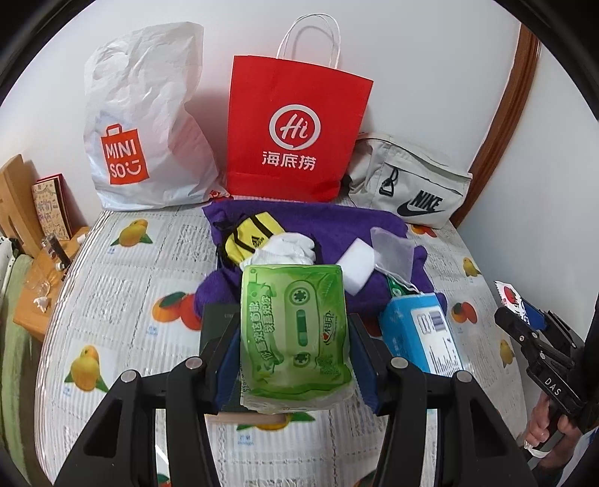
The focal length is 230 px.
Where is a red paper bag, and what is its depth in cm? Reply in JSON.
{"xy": [296, 131], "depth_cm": 34.6}
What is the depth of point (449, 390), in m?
0.061
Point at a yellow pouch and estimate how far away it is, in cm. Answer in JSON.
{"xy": [249, 240], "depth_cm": 33.3}
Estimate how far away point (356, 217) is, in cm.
43.1
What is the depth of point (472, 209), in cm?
60.3
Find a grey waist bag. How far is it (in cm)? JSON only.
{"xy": [408, 191], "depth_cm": 43.5}
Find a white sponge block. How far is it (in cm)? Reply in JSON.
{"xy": [356, 266], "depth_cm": 32.9}
